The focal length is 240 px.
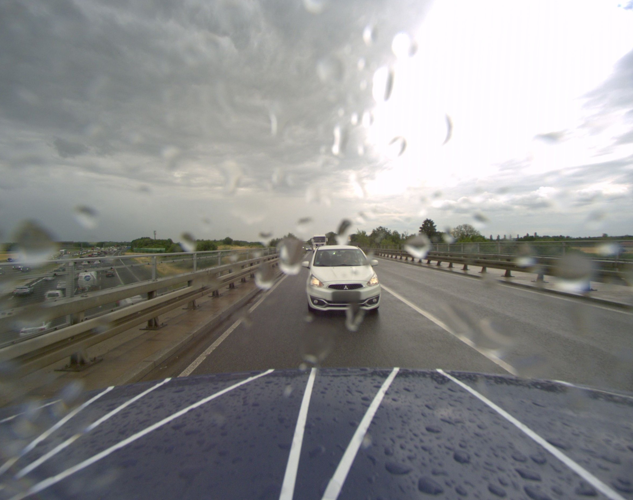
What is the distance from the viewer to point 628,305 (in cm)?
564

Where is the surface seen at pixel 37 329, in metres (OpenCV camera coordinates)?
(-2.86, 0.82, 2.49)

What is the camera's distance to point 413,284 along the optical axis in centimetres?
954

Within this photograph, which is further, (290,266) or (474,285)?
(290,266)

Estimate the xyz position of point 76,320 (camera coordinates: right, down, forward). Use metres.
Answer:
(-2.86, 0.84, 2.89)

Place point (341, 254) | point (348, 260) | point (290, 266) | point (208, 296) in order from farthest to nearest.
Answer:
point (290, 266)
point (348, 260)
point (341, 254)
point (208, 296)

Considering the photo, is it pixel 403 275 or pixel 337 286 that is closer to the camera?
pixel 337 286

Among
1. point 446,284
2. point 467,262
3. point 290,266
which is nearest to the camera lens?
point 446,284

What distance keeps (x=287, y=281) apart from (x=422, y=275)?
6.59 metres

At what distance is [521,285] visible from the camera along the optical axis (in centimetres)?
816

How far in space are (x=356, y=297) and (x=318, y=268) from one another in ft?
6.89

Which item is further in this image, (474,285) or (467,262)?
(467,262)

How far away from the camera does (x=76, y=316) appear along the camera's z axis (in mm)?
2900

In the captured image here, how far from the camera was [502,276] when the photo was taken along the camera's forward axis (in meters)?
10.2

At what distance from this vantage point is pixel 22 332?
2.36 metres

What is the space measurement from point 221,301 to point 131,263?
95.0 inches

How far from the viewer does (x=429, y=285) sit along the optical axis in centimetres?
905

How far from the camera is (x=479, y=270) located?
1226cm

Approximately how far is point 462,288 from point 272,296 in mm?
6478

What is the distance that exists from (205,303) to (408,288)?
661 cm

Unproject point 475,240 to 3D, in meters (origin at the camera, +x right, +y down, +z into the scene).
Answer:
(41.55, -2.53, 63.72)

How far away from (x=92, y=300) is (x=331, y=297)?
433 centimetres

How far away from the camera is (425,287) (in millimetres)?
8647
